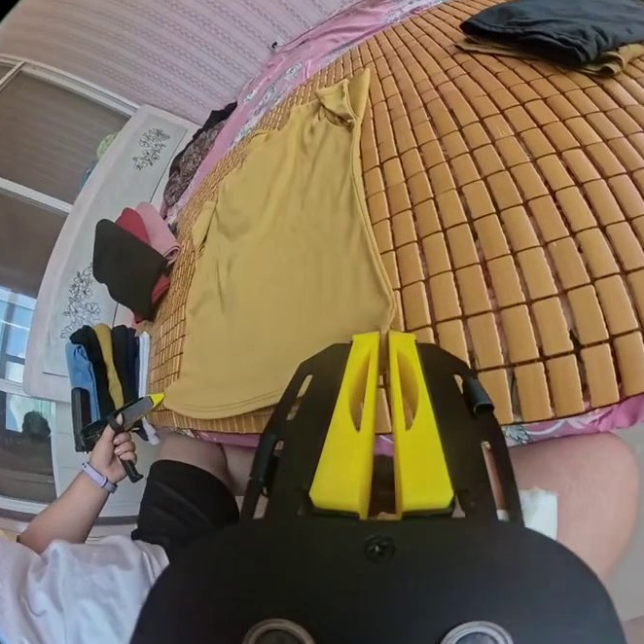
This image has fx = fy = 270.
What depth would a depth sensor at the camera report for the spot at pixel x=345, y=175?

roughly 30.4 cm

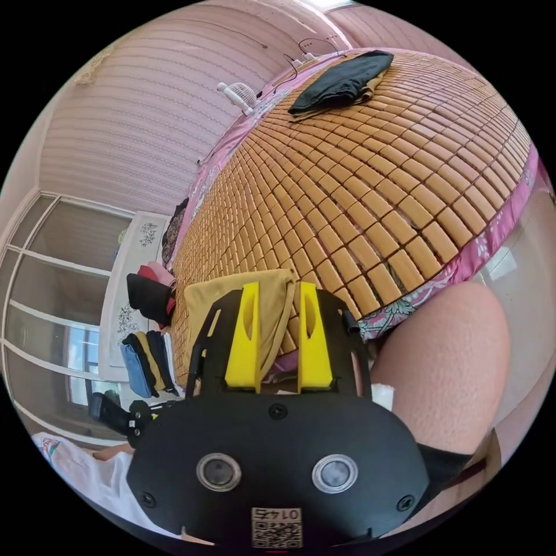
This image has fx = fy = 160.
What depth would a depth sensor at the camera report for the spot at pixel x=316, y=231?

roughly 20.1 cm

